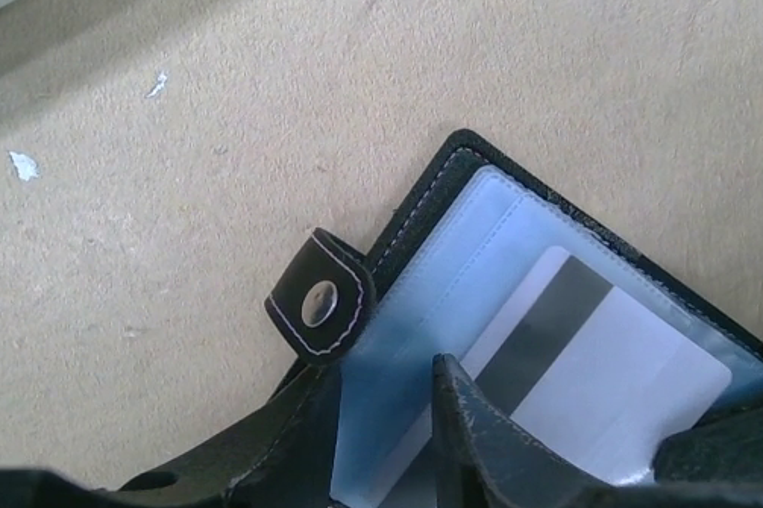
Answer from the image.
* **the white credit card z-depth:** 16 cm
* **required lateral move for the white credit card:** right
